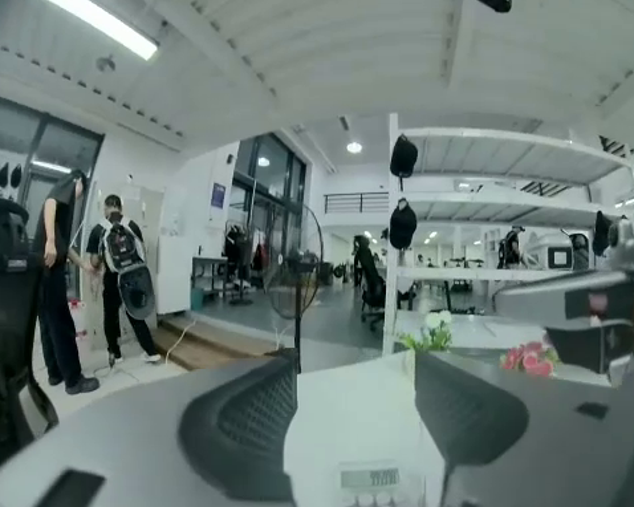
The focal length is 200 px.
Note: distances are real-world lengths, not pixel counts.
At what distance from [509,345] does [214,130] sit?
148.49 inches

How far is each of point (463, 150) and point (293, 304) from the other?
161.9 cm

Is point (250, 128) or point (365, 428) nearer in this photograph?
point (365, 428)

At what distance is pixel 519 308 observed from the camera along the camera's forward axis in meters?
0.097

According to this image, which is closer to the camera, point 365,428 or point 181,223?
point 365,428

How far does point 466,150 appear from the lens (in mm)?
1035

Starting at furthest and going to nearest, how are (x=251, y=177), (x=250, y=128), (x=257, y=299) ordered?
1. (x=251, y=177)
2. (x=257, y=299)
3. (x=250, y=128)

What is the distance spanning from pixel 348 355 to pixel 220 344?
130.6cm

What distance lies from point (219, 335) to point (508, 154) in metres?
3.167

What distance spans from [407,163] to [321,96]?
1.558 metres

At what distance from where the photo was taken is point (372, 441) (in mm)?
255

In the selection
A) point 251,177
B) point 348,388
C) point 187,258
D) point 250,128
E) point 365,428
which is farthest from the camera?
point 251,177

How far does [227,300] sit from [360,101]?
11.852 feet

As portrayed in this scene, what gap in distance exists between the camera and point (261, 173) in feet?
16.918

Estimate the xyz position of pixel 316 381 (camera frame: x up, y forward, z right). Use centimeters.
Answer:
(-32.7, 46.3, -1.2)

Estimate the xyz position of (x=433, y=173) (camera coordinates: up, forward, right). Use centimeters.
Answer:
(70.4, 145.5, 96.4)

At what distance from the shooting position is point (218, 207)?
12.150ft

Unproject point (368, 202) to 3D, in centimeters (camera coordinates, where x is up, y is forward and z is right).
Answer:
(194.7, 722.5, 188.0)

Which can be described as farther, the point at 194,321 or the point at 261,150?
the point at 261,150

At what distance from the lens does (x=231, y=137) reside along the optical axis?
246.5cm

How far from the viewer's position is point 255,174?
491.2 centimetres

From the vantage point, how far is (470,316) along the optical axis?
121.1 cm

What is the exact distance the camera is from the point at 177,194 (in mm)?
2907
